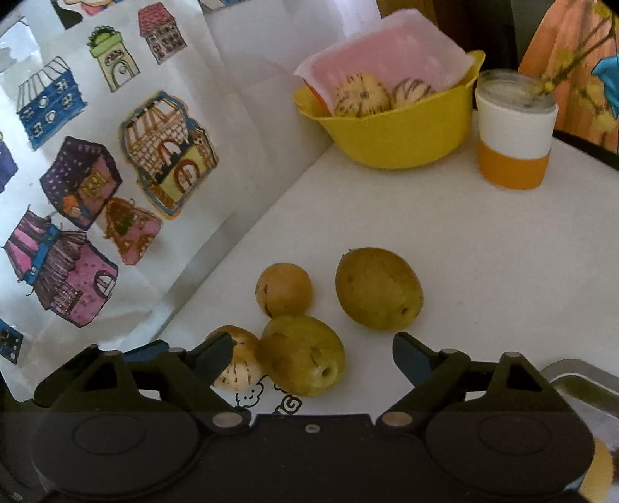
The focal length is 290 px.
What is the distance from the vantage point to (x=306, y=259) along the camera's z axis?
268 mm

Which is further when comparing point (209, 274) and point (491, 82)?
point (209, 274)

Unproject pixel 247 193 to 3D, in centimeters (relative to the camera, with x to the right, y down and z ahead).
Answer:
(-7.1, -8.2, 30.4)

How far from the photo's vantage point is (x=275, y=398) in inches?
7.76

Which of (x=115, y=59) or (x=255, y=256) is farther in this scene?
(x=255, y=256)

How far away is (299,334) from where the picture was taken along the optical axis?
0.544ft

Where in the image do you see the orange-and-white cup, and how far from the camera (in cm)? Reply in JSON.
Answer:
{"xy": [515, 132], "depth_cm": 18.0}

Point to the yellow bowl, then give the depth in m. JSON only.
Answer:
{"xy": [399, 136], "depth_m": 0.233}

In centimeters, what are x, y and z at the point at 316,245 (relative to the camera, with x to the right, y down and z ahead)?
(0.4, -2.1, 27.6)

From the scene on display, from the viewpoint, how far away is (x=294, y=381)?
158 mm

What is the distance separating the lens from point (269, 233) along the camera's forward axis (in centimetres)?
30.8

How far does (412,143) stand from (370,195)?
2.83 inches

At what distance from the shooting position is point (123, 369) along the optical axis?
0.069 m

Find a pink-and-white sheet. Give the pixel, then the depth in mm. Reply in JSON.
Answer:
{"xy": [391, 54], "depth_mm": 226}

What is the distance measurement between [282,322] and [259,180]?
19.1cm

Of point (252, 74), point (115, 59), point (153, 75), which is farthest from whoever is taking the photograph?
point (252, 74)

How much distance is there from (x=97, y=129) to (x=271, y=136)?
0.630 ft

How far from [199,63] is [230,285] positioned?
0.733ft

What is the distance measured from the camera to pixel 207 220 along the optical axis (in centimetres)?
27.4

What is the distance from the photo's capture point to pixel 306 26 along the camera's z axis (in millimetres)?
273
